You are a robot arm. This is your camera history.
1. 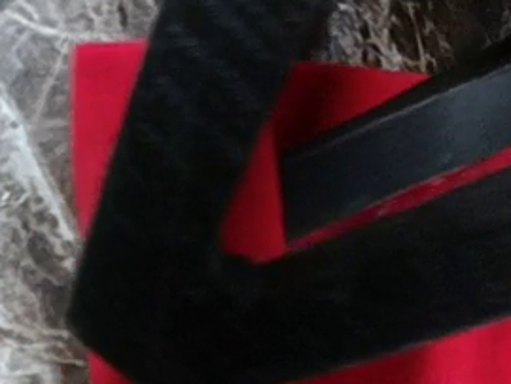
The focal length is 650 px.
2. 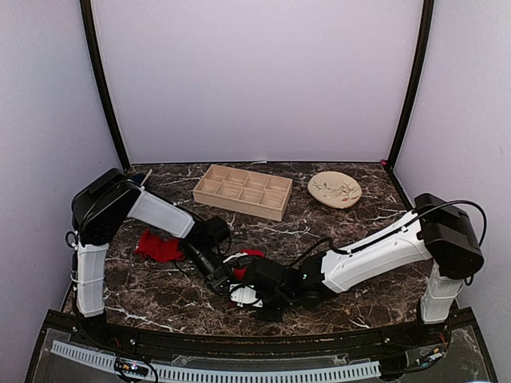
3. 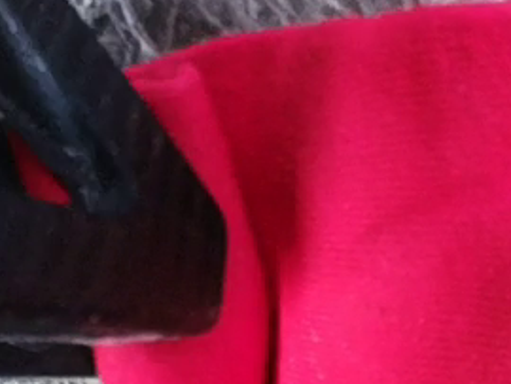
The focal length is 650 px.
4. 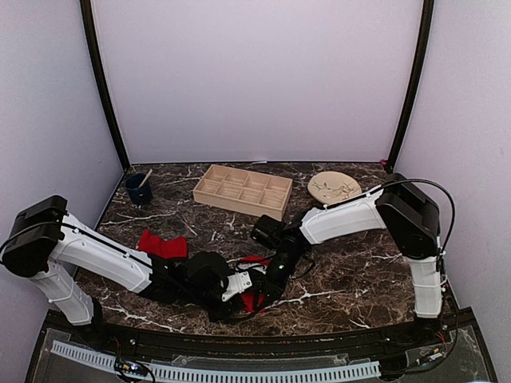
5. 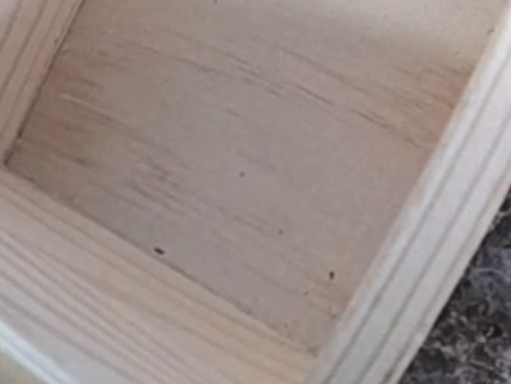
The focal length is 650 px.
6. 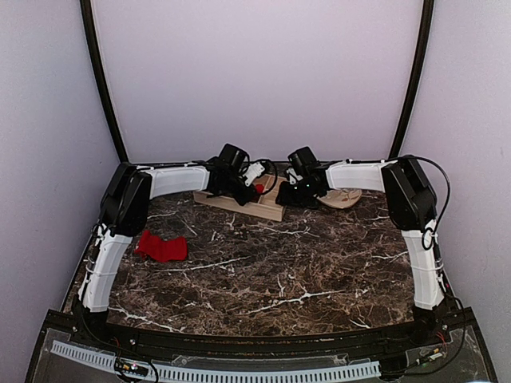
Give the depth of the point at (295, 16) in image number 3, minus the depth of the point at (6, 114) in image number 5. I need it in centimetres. -3.9cm
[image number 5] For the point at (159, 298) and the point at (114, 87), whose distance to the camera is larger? the point at (114, 87)
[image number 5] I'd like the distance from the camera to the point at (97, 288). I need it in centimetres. 8.2cm
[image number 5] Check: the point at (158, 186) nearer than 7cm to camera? no
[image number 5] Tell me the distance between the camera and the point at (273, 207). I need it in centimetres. 10.6cm
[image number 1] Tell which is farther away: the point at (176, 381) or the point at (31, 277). the point at (31, 277)
